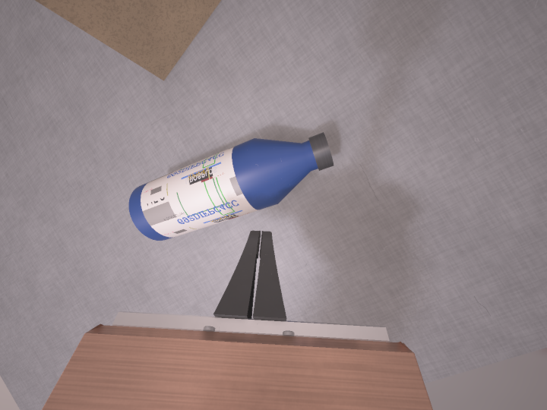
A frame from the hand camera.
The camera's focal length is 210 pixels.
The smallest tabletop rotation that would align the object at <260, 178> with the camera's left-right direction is 19°.
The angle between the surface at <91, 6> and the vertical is 0°.
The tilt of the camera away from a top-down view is 15°.
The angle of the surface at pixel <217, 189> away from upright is 84°.
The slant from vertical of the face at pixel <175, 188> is 72°.
